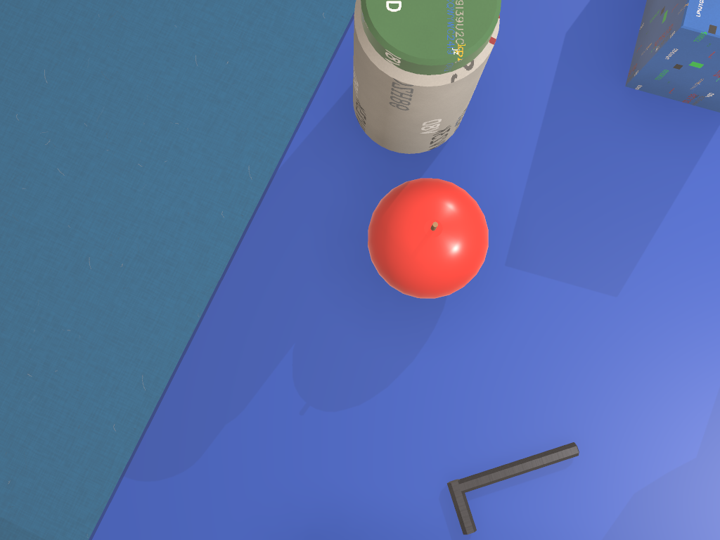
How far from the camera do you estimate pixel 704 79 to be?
0.451 m

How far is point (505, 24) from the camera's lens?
1.615 feet

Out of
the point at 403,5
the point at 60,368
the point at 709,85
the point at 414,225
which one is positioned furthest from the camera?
the point at 60,368

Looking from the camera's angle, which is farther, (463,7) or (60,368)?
(60,368)

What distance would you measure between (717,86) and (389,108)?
0.187 metres

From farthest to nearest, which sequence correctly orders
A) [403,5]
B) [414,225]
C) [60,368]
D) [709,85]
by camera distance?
[60,368]
[709,85]
[414,225]
[403,5]

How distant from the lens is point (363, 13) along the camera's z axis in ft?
1.154

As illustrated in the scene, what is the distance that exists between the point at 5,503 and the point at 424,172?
1.003 metres

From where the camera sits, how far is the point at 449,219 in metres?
0.418

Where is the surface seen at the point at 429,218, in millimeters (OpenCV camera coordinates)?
(35, -26, 417)

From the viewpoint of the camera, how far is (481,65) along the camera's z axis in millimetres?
372

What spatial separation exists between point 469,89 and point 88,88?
1041mm

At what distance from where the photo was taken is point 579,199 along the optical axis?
0.479 m

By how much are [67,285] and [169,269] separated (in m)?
0.154

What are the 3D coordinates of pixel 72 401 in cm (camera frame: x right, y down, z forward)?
(-42.3, 19.4, 124.1)

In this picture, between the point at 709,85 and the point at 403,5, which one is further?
the point at 709,85

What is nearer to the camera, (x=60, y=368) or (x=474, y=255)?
(x=474, y=255)

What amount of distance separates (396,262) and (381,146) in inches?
3.52

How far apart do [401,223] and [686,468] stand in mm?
210

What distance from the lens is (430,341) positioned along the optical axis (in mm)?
467

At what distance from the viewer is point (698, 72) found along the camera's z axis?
1.464 ft

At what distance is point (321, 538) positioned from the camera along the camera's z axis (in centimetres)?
45.3

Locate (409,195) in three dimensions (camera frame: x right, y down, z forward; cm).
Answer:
(2.5, -3.7, 42.4)
